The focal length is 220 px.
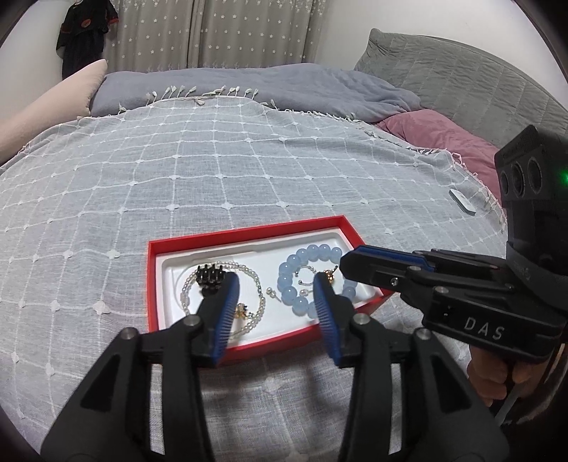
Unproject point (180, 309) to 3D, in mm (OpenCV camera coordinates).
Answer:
(-66, 60, 136)

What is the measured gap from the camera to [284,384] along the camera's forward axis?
0.135 meters

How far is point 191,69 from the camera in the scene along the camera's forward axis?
834mm

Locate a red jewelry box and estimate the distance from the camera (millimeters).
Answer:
[249, 235], 177 millimeters

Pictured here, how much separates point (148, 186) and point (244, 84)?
611 millimetres

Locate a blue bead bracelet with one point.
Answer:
(305, 256)

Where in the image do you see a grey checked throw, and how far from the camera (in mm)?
[213, 171], 324 mm

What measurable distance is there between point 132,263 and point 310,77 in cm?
121.7

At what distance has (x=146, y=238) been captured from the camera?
0.213m

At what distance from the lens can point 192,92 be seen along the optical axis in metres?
0.568

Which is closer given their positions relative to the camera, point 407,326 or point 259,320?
point 259,320

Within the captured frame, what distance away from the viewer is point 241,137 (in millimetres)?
436

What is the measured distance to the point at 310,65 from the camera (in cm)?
107.8

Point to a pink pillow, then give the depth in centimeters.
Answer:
(444,139), 58.5 centimeters

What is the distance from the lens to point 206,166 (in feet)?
1.086

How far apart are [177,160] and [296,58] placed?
7.466ft

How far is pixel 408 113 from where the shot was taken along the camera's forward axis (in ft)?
2.435

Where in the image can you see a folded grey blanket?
(284, 85)

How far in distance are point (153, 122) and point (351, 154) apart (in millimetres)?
504

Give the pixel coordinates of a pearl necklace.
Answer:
(256,284)

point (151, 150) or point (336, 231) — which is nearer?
point (336, 231)

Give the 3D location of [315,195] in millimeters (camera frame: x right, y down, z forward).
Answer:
(61, -43, 323)
